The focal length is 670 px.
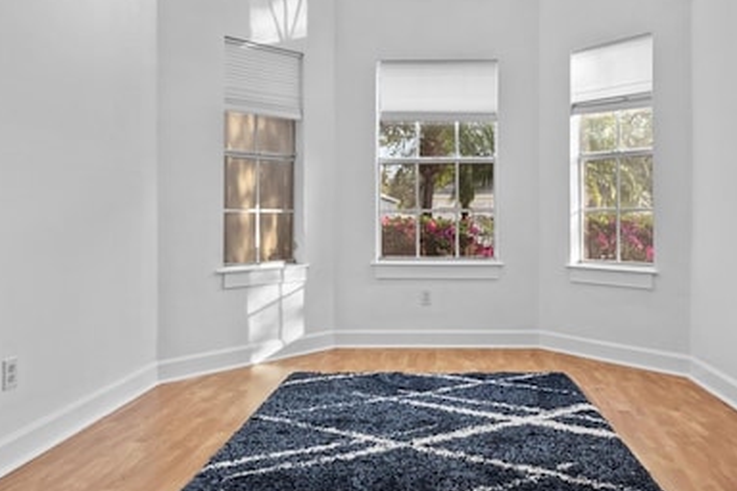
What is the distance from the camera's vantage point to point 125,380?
3.90 meters

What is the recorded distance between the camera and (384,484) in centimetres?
252

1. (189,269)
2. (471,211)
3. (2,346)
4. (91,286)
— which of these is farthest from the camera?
(471,211)

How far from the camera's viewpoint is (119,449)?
311 centimetres

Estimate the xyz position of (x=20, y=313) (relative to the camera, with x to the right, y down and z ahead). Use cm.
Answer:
(-146, 28, 300)

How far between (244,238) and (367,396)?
156 centimetres

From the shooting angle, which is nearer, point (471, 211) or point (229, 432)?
point (229, 432)

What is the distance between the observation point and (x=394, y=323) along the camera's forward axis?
5.21 metres

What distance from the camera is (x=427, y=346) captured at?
5.15 m

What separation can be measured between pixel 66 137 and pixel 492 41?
3078mm

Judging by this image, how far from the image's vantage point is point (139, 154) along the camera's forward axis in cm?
400

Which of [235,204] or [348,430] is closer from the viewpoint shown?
[348,430]

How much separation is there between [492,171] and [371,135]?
97 centimetres

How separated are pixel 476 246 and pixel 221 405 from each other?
235 cm

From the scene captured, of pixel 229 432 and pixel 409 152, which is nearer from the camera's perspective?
pixel 229 432

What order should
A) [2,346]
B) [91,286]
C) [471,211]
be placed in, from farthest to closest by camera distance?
[471,211], [91,286], [2,346]

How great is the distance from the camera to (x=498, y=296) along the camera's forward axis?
510 cm

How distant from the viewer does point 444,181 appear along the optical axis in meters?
5.18

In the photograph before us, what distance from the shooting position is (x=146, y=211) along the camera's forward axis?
13.5ft

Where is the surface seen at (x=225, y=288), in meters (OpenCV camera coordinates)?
(-0.93, 0.28, 4.54)

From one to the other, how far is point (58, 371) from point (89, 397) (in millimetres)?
302

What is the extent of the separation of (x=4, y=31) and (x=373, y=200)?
2805mm

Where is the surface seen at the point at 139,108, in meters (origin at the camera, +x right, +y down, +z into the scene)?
(-1.32, -0.80, 3.99)
